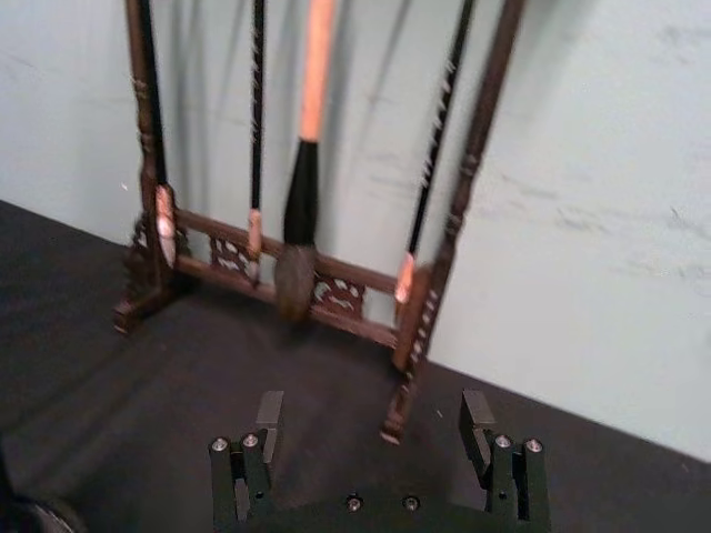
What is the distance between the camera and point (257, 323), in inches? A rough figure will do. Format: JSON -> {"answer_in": 16}
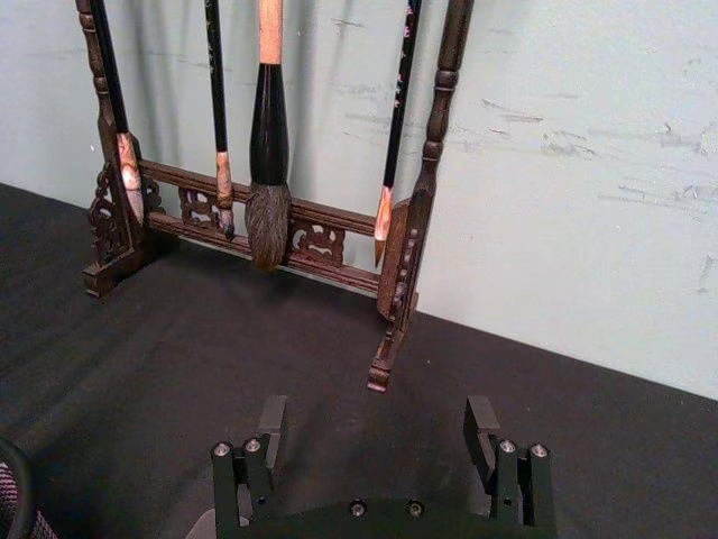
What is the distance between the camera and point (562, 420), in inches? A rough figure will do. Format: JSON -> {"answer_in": 12}
